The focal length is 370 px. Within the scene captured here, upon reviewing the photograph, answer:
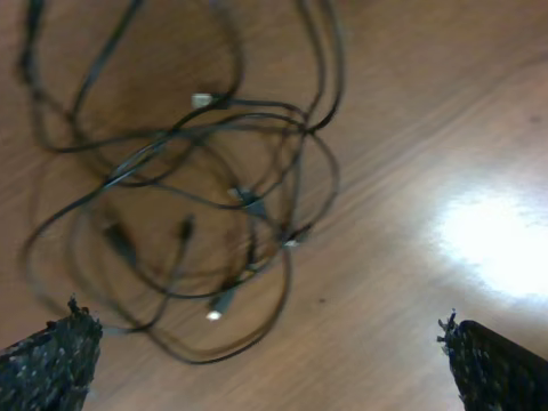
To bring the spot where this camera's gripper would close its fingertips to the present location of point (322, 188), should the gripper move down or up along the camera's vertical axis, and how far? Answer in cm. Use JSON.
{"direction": "up", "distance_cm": 4.9}

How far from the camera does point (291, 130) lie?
330mm

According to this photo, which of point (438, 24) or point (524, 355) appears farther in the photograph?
point (438, 24)

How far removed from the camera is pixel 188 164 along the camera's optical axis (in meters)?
0.32

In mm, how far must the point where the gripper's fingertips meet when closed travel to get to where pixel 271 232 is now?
233

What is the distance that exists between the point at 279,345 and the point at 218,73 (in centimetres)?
24.4

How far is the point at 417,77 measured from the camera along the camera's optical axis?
1.144 ft

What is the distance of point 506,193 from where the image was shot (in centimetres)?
36.4

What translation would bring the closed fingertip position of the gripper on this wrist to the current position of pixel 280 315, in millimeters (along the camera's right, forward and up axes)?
(4, 235, -64)

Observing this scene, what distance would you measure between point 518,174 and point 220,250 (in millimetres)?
305

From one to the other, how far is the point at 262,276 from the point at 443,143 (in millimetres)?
215

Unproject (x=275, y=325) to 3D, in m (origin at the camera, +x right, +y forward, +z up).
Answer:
(0.002, 0.329, -0.107)

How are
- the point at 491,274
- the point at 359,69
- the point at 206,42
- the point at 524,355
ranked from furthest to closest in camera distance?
the point at 491,274 → the point at 359,69 → the point at 206,42 → the point at 524,355

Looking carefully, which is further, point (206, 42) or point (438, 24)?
point (438, 24)

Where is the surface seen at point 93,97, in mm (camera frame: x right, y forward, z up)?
(-148, 306, 88)

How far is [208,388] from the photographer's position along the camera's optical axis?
0.32 m

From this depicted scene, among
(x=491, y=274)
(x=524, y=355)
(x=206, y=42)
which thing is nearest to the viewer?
(x=524, y=355)

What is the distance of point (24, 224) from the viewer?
0.978ft

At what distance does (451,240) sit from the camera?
1.164 feet

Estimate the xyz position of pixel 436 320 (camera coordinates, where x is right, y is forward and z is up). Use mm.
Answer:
(158, 353, -111)

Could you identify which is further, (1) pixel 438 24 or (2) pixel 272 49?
(1) pixel 438 24

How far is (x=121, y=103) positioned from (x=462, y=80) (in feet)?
1.04

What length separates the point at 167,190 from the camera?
31.4cm

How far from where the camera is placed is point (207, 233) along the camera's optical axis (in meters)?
0.32

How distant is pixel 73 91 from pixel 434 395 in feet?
1.40

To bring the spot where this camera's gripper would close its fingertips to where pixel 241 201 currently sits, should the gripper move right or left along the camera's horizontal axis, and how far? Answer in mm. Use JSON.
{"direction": "left", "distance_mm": 29}

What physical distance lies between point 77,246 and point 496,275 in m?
0.39
